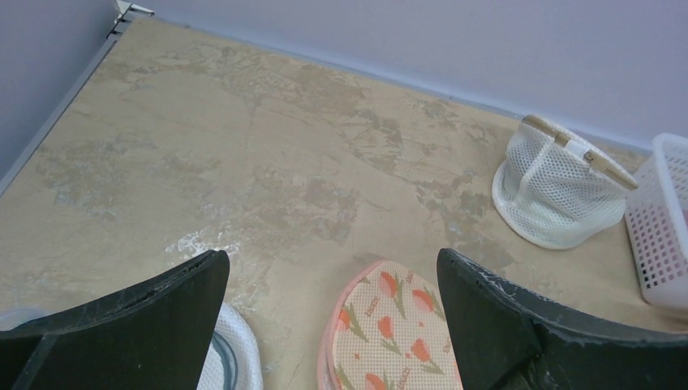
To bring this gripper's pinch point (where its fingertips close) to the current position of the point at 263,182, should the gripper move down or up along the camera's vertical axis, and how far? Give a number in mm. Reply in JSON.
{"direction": "up", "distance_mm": 45}

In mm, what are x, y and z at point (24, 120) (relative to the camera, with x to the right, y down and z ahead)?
(-404, -97, 431)

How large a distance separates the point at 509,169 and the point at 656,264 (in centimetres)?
23.0

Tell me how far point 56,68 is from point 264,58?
27.8 centimetres

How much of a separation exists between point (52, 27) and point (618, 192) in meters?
0.752

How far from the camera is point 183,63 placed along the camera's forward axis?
51.6 cm

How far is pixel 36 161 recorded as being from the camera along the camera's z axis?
40.6cm

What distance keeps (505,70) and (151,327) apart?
0.610 meters

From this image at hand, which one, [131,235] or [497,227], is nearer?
[131,235]

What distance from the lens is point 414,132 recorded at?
0.543m

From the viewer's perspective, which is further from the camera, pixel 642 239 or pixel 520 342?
pixel 642 239

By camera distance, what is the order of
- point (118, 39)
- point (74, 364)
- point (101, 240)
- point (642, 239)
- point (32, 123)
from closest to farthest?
point (74, 364), point (101, 240), point (32, 123), point (642, 239), point (118, 39)

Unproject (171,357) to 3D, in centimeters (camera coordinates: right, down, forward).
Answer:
(-5.1, 4.6, 10.0)

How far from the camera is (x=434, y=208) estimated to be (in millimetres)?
487

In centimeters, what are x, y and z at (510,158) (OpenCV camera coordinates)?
(22.2, -5.4, 47.6)

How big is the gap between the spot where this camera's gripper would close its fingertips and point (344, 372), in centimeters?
23.0

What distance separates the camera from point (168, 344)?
9.8cm

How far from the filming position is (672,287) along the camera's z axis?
435 mm

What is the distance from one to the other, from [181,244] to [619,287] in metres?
0.584

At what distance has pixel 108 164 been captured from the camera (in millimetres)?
421

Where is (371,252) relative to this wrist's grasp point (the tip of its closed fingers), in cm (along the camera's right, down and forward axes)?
(3.5, 4.3, 28.9)

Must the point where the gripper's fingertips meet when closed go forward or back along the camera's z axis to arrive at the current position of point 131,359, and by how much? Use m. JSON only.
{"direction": "back", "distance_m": 0.067}

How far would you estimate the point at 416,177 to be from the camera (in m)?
0.504

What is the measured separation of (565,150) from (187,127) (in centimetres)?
48.2

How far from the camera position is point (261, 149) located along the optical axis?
473mm

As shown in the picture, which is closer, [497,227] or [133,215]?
[133,215]

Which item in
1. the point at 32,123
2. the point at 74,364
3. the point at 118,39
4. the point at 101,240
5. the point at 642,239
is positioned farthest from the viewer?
the point at 118,39
